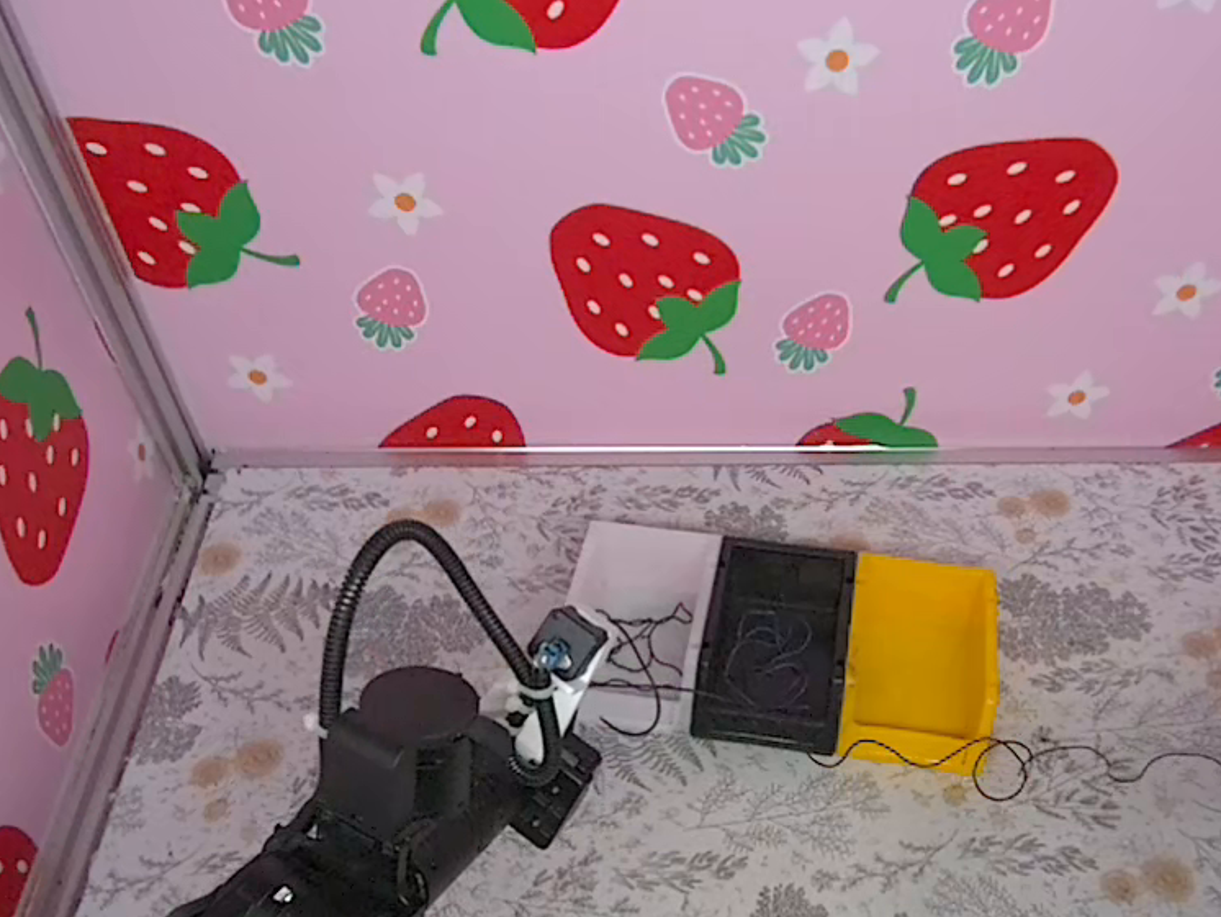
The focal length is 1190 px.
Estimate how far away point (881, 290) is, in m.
1.128
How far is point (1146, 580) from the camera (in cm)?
114.2
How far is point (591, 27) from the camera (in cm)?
93.8
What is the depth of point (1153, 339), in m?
1.157
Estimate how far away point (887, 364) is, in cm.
118.5
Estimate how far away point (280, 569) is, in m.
1.143
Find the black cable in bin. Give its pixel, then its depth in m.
(758, 665), 1.063 m
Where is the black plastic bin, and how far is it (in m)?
(778, 619), 1.067 m
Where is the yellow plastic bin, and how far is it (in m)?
(923, 691), 1.044 m
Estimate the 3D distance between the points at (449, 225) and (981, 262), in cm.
48.4
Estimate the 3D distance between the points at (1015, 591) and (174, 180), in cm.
83.7
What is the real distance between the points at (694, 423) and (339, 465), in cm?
36.9
